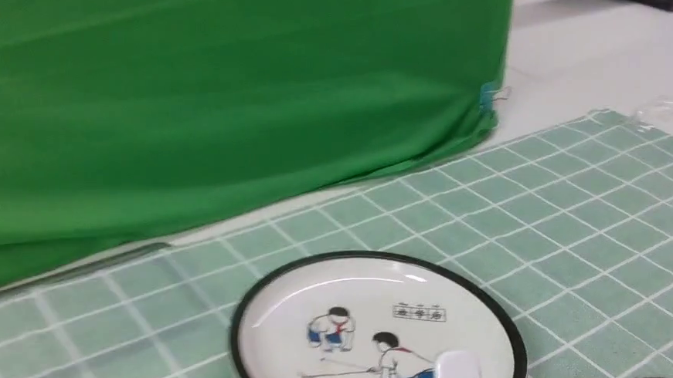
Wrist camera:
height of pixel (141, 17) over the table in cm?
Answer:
17.0cm.
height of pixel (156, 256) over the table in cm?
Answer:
0.0cm.
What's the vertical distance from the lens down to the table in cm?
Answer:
32.8cm.
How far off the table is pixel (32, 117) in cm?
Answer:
11.6cm.
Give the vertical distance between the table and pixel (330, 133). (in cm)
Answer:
5.1cm.
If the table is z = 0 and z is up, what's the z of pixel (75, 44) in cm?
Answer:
15.8cm.
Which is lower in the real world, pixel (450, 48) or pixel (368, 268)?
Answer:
Pixel (368, 268).
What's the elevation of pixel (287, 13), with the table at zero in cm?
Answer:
15.8cm.
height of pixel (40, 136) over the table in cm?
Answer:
10.2cm.
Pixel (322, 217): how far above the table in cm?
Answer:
0.0cm.
